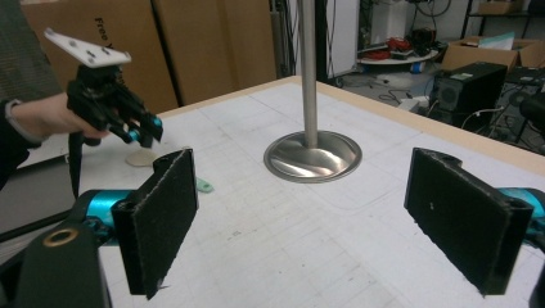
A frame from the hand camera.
1. Which one is deeper in the image, pixel (382, 73) or pixel (481, 80)?
pixel (382, 73)
2. Report the depth value at pixel (333, 46). Answer in metres.
2.63
3. Can you see whether pixel (31, 226) or pixel (437, 32) is farther from the camera?
pixel (437, 32)
4. For this image, determine the depth of pixel (477, 226). Answer in metres.
0.07
5. How much distance separates the camera from pixel (238, 202)? Answer in metres.
0.35
